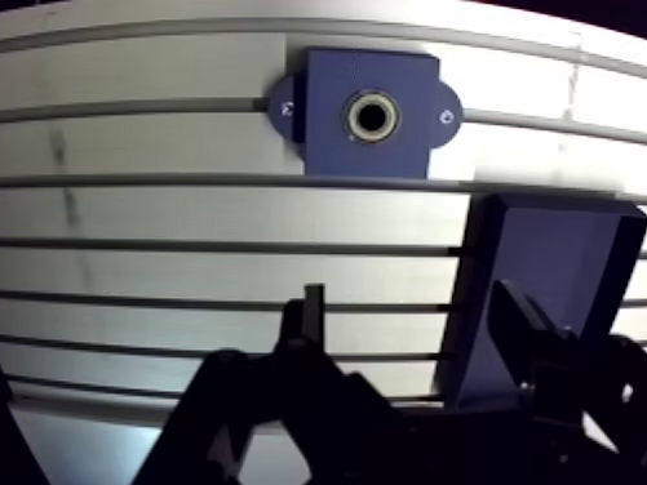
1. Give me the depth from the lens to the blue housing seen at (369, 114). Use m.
Depth: 0.275 m.
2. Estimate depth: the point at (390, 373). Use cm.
Somewhere near 40.3 cm.
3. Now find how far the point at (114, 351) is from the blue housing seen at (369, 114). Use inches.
I'd say 11.2 in.
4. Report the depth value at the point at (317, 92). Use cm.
Looks like 26.8 cm.
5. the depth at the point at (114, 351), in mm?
386 mm, roughly.
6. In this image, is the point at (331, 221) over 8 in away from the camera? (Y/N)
Y
